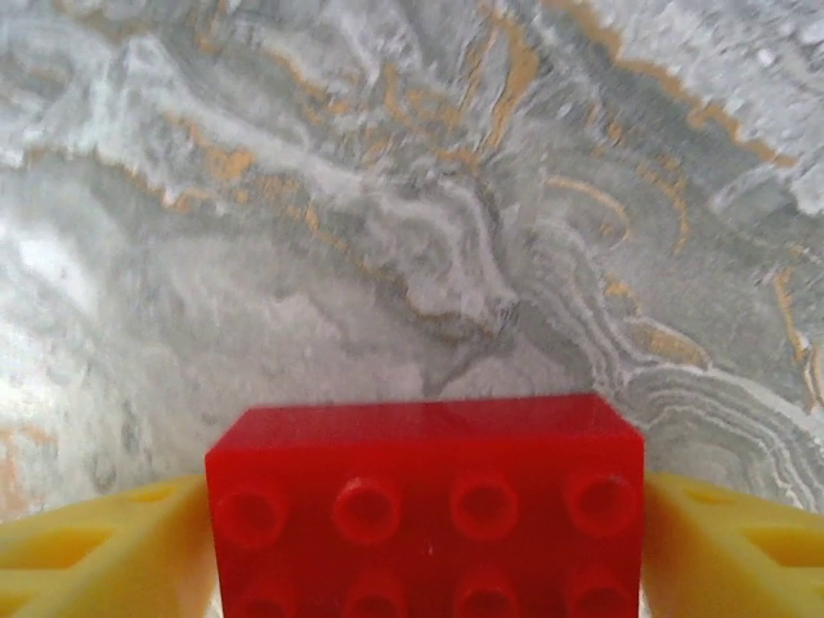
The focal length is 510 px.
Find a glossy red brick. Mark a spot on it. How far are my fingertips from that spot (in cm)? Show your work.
Where the fingertips would meet: at (425, 499), depth ≈ 9.3 cm
Glossy red brick: at (461, 509), depth ≈ 7.1 cm
Forward = object depth - fingertip depth = 7.1 - 9.3 = -2.2 cm
Right of the fingertips ≈ 0.5 cm
Down from the fingertips ≈ -0.7 cm
Total distance = sqrt(forward^2 + right^2 + down^2) = sqrt((-2.2)^2 + 0.5^2 + (-0.7)^2) = 2.4 cm
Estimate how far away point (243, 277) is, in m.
0.087
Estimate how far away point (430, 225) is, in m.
0.086
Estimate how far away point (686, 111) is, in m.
0.083
